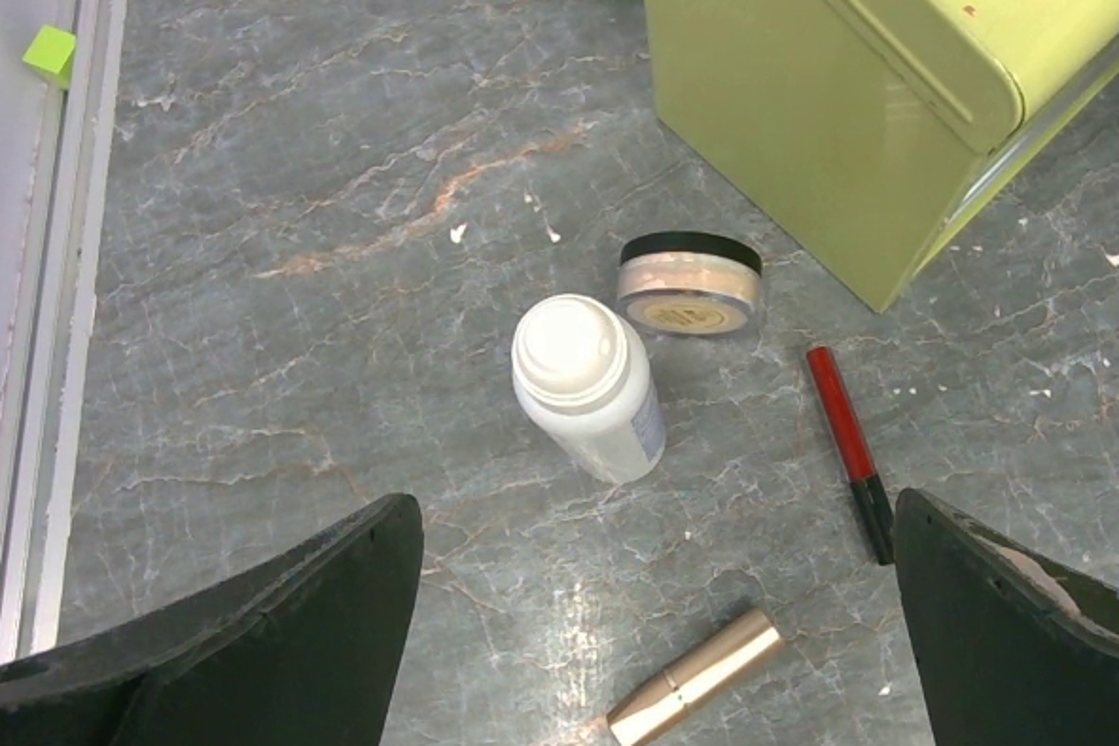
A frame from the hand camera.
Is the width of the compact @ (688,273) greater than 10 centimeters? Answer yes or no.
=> no
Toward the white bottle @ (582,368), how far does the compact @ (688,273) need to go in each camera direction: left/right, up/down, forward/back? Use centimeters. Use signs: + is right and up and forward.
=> (-3.3, -4.3, -9.7)
